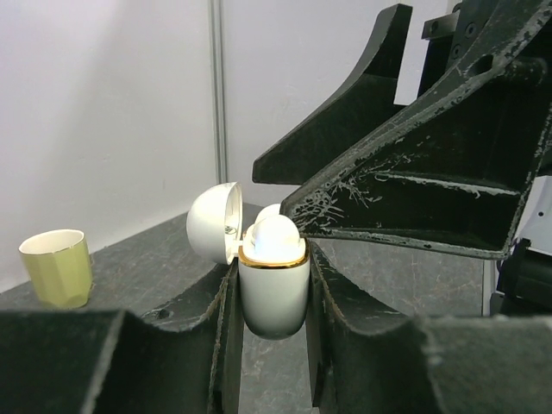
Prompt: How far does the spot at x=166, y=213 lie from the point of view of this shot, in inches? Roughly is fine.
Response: I'd say 35 in.

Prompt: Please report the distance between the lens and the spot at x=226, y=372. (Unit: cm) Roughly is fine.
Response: Somewhere near 8 cm.

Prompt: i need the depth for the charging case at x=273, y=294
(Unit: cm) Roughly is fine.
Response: About 10 cm.

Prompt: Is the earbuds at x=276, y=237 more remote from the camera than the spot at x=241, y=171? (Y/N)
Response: N

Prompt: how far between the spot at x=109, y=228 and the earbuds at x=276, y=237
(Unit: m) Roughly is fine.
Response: About 0.76 m apart.

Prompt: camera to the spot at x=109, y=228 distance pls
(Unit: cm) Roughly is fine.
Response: About 76 cm.

